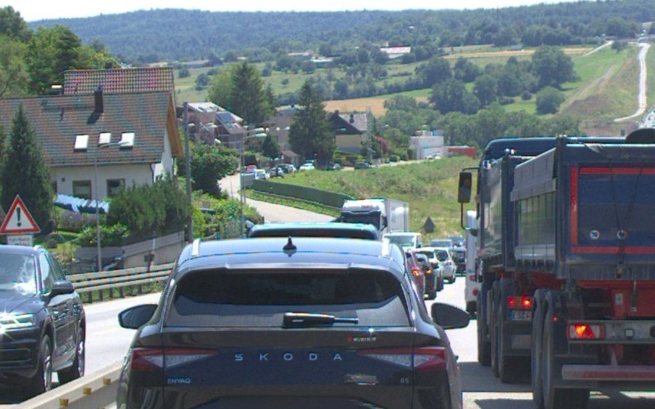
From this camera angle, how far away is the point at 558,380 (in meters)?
23.8

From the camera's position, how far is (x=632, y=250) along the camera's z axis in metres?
20.8

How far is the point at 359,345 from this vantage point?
12.0m

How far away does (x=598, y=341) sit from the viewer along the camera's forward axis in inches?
846

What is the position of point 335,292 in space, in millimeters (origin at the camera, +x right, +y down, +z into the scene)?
(41, 432, 12292)

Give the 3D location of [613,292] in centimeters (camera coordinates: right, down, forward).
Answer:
(256, 78, 2221)

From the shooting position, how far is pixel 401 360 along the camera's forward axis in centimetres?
1214

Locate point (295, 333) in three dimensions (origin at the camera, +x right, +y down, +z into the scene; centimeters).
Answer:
(-15, 62, 1209)

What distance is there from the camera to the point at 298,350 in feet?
39.6

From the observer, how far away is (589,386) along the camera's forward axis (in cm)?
2193

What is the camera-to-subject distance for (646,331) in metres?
21.5

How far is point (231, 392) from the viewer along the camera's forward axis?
12.1m
